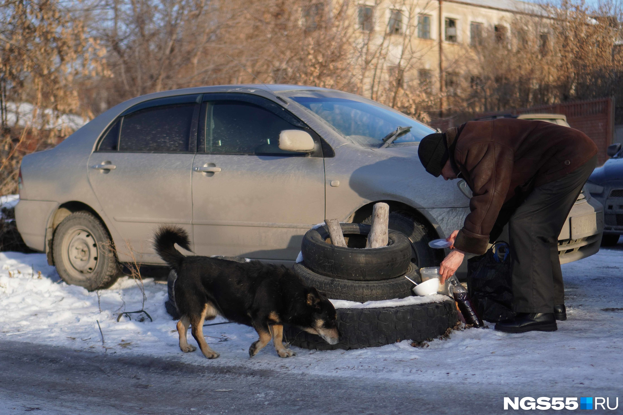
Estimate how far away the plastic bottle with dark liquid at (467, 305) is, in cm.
390.0
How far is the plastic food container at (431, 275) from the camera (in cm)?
386.7
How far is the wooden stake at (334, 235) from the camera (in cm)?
406.2
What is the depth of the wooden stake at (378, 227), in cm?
404.3
